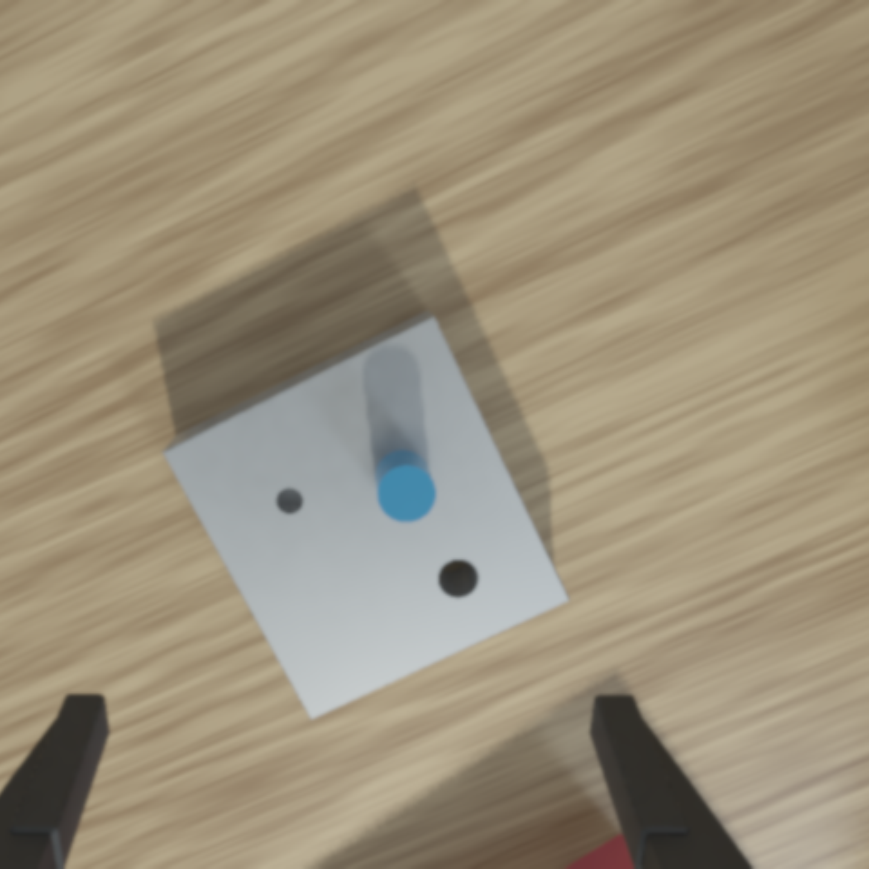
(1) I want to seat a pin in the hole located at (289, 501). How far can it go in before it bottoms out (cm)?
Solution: About 0.8 centimeters
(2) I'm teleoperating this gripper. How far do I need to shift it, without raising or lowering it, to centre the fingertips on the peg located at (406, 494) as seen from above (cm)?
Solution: About 1.8 centimeters
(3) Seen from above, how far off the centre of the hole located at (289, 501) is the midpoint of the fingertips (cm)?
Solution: About 1.6 centimeters
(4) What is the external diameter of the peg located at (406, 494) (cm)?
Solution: About 1.4 centimeters
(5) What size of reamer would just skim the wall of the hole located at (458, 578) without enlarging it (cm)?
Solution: About 1.1 centimeters
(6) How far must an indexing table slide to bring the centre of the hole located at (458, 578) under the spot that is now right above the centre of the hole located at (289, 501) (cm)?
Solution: About 4.7 centimeters
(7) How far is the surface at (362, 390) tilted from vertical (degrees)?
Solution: About 90°
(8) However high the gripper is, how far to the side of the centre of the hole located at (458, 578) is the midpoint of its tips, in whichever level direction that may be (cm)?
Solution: About 3.2 centimeters
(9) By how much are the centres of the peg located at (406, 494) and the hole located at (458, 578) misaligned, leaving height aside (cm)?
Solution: About 3.0 centimeters
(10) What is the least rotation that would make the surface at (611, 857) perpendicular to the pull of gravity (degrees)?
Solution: About 90°
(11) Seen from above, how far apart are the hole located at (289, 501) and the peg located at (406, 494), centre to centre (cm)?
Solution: About 2.9 centimeters
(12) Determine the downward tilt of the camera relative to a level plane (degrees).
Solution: About 77°
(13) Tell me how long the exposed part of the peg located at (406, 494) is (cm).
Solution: About 1.6 centimeters
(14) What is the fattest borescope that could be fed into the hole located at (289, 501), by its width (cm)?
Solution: About 0.7 centimeters
